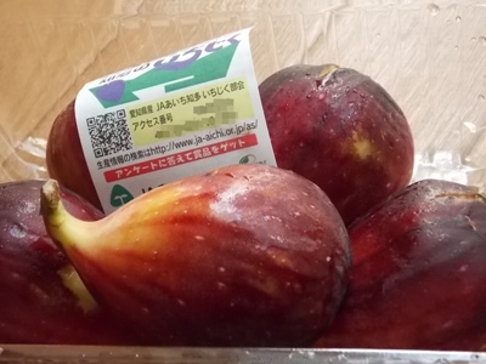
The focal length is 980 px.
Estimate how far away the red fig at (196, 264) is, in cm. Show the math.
Endpoints: (46, 231), (347, 233)
Physical size ≈ 9.2 cm
Size in pixels = √((347 − 46)² + (233 − 231)²) = 301 px
Distance = focal length × physical size / size in pixels = 980 × 9.2 / 301 = 30.0 cm
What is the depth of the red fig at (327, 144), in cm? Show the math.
Endpoints: (288, 67), (380, 201)
Physical size ≈ 5.8 cm
Size in pixels = √((380 − 288)² + (201 − 67)²) = 163 px
Distance = focal length × physical size / size in pixels = 980 × 5.8 / 163 = 34.9 cm
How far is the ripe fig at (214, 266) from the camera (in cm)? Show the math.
Endpoints: (47, 233), (347, 233)
Physical size ≈ 9.2 cm
Size in pixels = 347 − 47 = 300 px
Distance = focal length × physical size / size in pixels = 980 × 9.2 / 300 = 30.1 cm
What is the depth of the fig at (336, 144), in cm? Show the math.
Endpoints: (281, 69), (375, 205)
Physical size ≈ 5.9 cm
Size in pixels = √((375 − 281)² + (205 − 69)²) = 165 px
Distance = focal length × physical size / size in pixels = 980 × 5.9 / 165 = 35.0 cm
